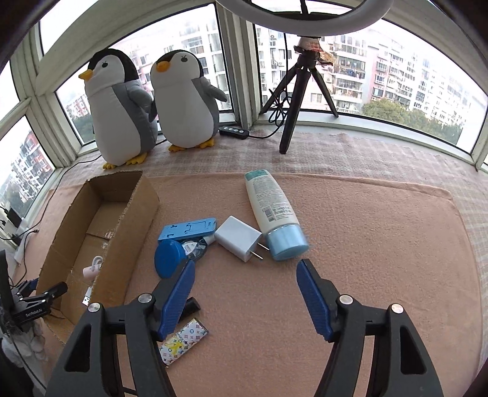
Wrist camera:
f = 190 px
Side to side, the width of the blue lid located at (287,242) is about 1.6 in.
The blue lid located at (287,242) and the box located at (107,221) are 11.7 in apart.
